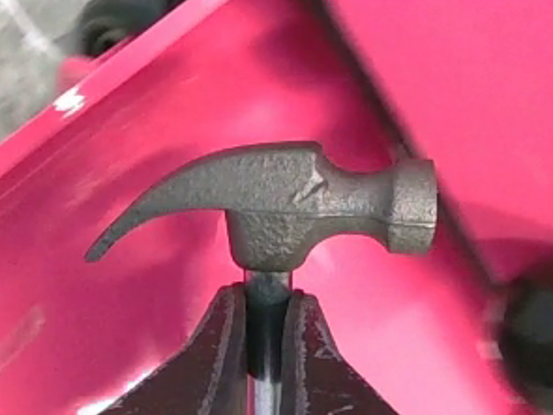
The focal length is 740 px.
the spot at pixel (x=167, y=248) depth value (centimeters): 19
the spot at pixel (x=115, y=143) camera distance (centimeters): 17
the spot at pixel (x=548, y=126) distance from the spot at pixel (x=297, y=333) (centimeters): 5
closer to viewer the spot at pixel (x=297, y=333) vs the spot at pixel (x=141, y=359): spot at pixel (x=297, y=333)
the spot at pixel (x=343, y=19) z-depth (centimeters): 14
the spot at pixel (x=72, y=226) vs the spot at pixel (x=548, y=126) depth delta (centimeters): 6
the spot at pixel (x=167, y=248) / the spot at pixel (x=141, y=359) distance (centimeters): 3
